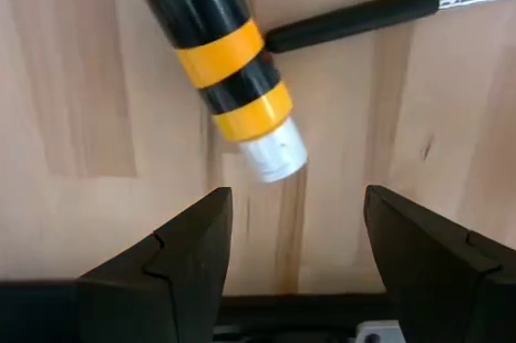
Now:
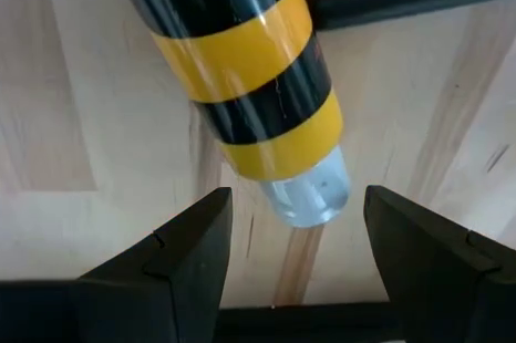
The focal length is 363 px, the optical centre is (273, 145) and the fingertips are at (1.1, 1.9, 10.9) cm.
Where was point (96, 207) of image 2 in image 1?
[137, 191]
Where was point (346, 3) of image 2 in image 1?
[287, 36]
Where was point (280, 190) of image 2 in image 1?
[256, 149]
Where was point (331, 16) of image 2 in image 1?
[279, 43]
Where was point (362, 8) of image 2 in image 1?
[297, 38]
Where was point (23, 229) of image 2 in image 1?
[86, 210]
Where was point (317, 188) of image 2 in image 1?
[278, 147]
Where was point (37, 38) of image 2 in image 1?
[110, 63]
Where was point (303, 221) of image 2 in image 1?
[275, 175]
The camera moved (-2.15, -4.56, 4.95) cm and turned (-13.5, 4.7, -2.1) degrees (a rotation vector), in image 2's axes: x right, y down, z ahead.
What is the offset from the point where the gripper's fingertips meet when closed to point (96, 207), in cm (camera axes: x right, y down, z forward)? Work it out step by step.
In image 1: (137, 191)
Lens distortion: small
Without the rotation = (137, 191) rotated by (13.5, -4.7, 2.1) degrees = (102, 99)
Disparity in y = 99 − 207 = -108 px
Pixels from centre = 99 − 145 = -46 px
Depth = (focal length × move down − pixels from centre × move ahead) / disparity = (363 × (-4.56) − (-46) × 4.95) / (-108) = (-1655.28 − (-227.7)) / (-108) = -1427.58 / (-108) = 13.2 cm
Right of the camera = (x − centre x) × depth / focal length = (96 − 273) × 13.2 / 363 = -6.4 cm
Down from the camera = (y − centre y) × depth / focal length = (207 − 145) × 13.2 / 363 = 2.3 cm
Offset = (right, down, depth) − fingertips = (-6.4, 2.3, 13.2) − (1.1, 1.9, 10.9) = (-7.5, 0.4, 2.3) cm
Would the fingertips close on that exact spot? no
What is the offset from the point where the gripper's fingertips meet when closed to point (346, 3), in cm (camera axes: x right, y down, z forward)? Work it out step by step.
In image 1: (287, 36)
Lens distortion: small
Without the rotation = (287, 36) rotated by (13.5, -4.7, 2.1) degrees = (263, -66)
Disparity in x = 263 − 346 = -83 px
Pixels from centre = 263 − 273 = -10 px
Depth = (focal length × move right − pixels from centre × move ahead) / disparity = (363 × (-2.15) − (-10) × 4.95) / (-83) = (-780.45 − (-49.5)) / (-83) = -730.95 / (-83) = 8.8 cm
Right of the camera = (x − centre x) × depth / focal length = (346 − 273) × 8.8 / 363 = 1.8 cm
Down from the camera = (y − centre y) × depth / focal length = (3 − 145) × 8.8 / 363 = -3.4 cm
Offset = (right, down, depth) − fingertips = (1.8, -3.4, 8.8) − (1.1, 1.9, 10.9) = (0.7, -5.3, -2.1) cm
Would the fingertips close on that exact spot? no
